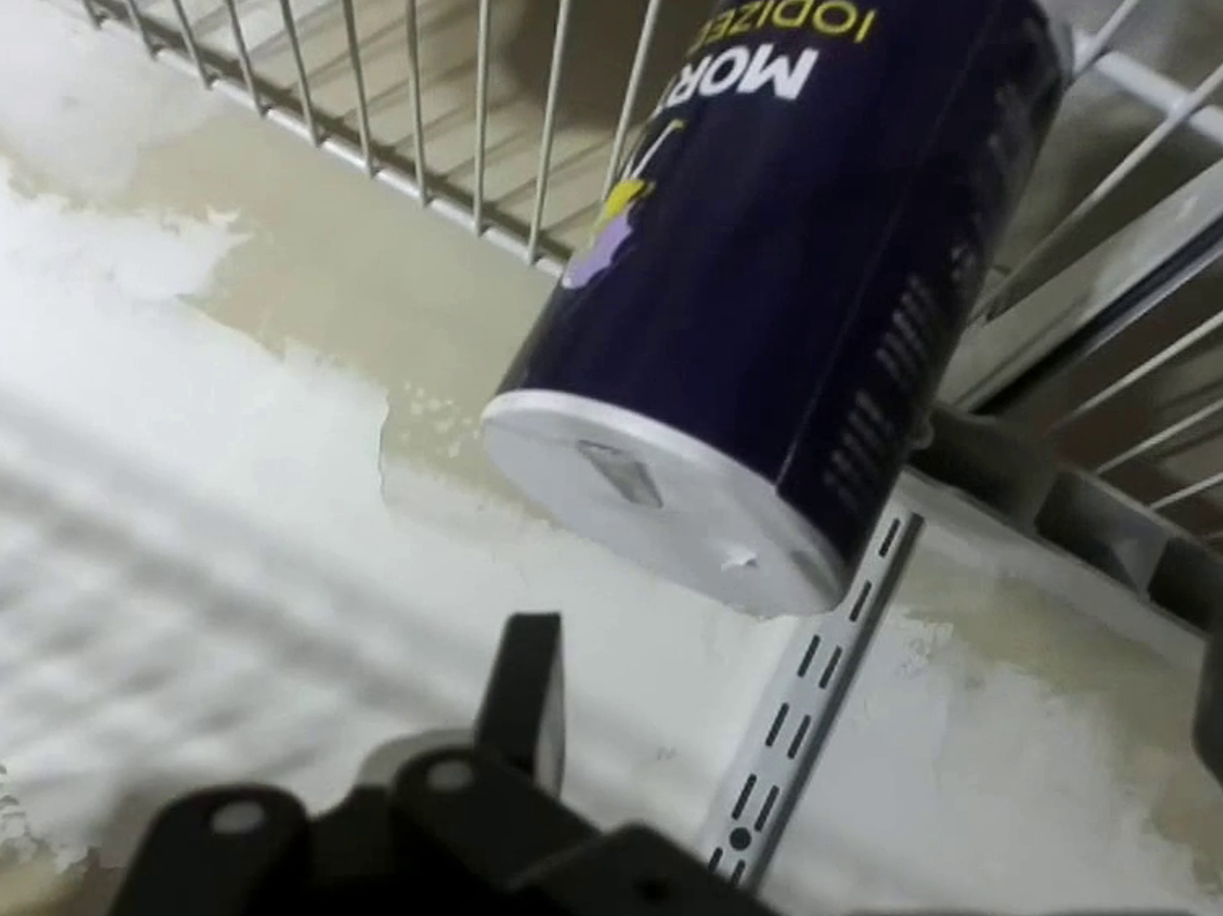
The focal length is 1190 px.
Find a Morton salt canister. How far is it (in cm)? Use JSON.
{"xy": [702, 414], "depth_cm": 21.2}
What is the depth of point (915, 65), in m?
0.239
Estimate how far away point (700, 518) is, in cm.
23.5
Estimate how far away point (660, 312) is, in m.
0.221
